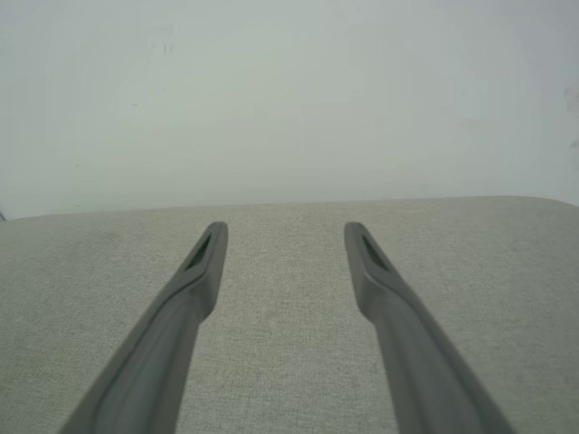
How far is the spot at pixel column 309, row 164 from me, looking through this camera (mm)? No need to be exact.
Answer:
613
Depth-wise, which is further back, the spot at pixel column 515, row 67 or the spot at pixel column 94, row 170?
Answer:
spot at pixel column 94, row 170
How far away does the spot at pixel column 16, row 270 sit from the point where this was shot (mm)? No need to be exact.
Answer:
390
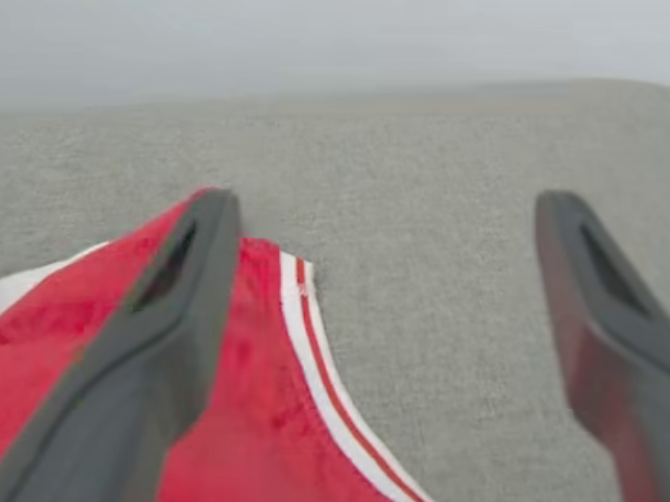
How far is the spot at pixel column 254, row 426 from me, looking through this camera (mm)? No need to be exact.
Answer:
260
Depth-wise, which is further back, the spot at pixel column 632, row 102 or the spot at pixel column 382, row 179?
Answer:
spot at pixel column 632, row 102
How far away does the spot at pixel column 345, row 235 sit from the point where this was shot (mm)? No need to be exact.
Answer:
350
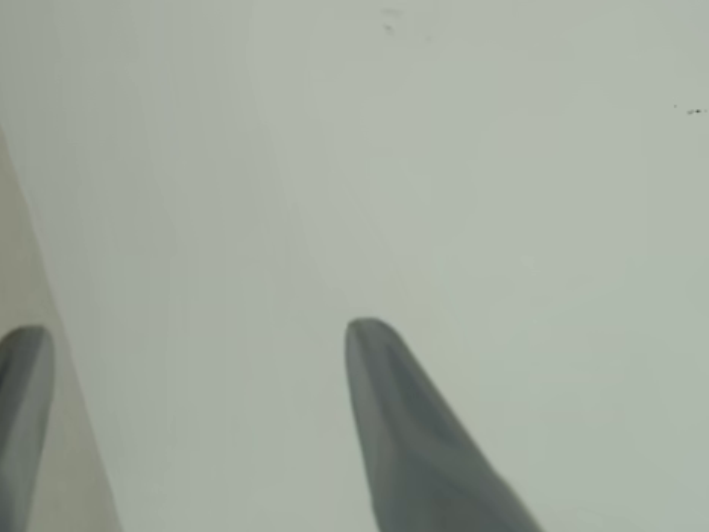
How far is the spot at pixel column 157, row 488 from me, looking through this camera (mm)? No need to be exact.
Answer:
834
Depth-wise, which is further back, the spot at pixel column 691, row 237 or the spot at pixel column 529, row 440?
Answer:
spot at pixel column 529, row 440
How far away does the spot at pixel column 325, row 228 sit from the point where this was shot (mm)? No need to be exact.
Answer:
668
